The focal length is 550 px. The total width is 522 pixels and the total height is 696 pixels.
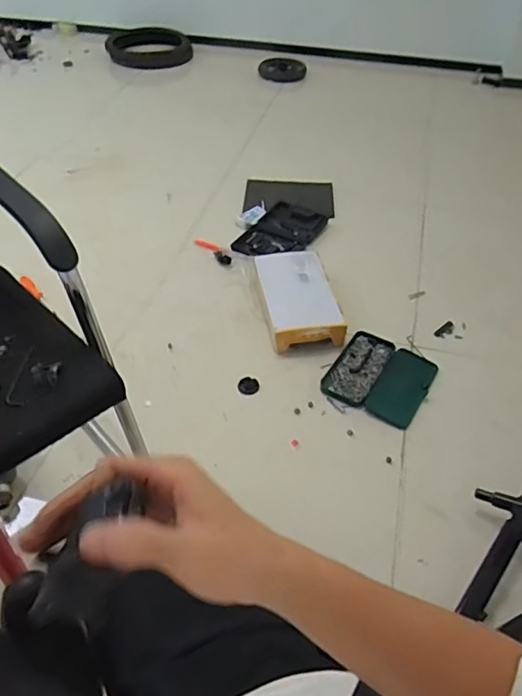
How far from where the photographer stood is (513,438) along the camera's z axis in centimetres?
121.8

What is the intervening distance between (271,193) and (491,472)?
49.63 inches

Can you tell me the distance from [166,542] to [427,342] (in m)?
1.337

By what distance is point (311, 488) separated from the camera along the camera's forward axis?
49.29 inches

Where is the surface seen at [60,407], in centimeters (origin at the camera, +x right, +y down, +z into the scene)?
(-29.4, 8.7, 80.7)

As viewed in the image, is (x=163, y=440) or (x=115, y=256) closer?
(x=163, y=440)

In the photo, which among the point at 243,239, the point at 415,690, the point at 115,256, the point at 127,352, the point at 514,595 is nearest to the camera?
the point at 415,690

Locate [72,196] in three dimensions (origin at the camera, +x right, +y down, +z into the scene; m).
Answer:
(-0.640, -0.513, 1.862)

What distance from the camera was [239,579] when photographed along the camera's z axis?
30.4 centimetres

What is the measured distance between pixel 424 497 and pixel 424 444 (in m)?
0.129

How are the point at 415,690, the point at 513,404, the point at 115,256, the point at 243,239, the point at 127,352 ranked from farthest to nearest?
the point at 243,239
the point at 115,256
the point at 127,352
the point at 513,404
the point at 415,690

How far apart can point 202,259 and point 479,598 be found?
120.4cm

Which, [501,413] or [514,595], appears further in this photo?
[501,413]

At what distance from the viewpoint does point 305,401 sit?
1384 mm

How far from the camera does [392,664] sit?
338 millimetres

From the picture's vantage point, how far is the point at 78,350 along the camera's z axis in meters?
0.855

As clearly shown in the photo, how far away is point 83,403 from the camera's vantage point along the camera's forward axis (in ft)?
2.703

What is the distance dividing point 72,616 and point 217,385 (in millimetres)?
905

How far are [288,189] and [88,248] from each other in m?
0.773

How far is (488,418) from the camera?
1.288 m

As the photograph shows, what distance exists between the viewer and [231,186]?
2.129 meters

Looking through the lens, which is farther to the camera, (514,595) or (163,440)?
(163,440)

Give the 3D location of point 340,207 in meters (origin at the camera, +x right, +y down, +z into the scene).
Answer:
(0.291, -0.515, 2.009)
